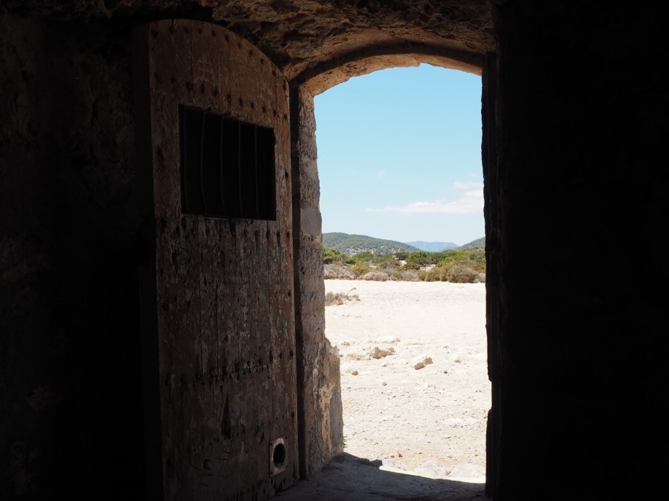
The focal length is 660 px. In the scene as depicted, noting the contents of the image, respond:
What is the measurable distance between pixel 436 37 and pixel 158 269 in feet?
5.86

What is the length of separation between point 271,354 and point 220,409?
0.47 metres

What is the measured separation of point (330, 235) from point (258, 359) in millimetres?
72486

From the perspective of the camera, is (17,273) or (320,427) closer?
(17,273)

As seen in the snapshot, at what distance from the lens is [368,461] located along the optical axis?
166 inches

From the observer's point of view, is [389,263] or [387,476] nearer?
[387,476]

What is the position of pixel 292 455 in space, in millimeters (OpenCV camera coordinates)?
(-227, 1111, 3599)

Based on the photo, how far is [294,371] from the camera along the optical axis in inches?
144

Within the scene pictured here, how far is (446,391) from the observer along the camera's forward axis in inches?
240

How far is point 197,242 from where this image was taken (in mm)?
2950

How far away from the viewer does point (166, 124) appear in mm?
2795

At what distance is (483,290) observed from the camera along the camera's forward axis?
563 inches

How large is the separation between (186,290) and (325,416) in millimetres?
1552

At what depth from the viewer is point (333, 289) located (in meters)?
14.7

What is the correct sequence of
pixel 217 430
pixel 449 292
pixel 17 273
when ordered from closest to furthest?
pixel 17 273 < pixel 217 430 < pixel 449 292

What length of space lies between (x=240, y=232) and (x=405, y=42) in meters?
1.36

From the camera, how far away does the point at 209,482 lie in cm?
296

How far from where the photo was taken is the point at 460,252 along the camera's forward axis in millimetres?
31078

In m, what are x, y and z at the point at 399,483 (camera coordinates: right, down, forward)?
(0.36, 1.30, 3.68)

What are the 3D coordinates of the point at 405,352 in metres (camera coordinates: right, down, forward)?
(0.83, 1.20, 7.78)

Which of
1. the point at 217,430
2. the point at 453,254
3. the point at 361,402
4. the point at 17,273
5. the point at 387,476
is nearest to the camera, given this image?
the point at 17,273

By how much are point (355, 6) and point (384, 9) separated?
13cm

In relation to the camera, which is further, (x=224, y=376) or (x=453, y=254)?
(x=453, y=254)
